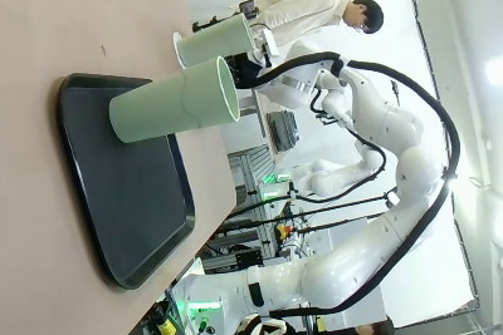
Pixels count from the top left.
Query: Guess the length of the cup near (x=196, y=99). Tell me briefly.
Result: It's about 6.4 inches long.
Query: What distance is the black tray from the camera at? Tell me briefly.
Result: 24.4 inches.
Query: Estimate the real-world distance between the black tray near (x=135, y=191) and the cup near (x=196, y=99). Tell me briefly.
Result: About 6.5 inches.
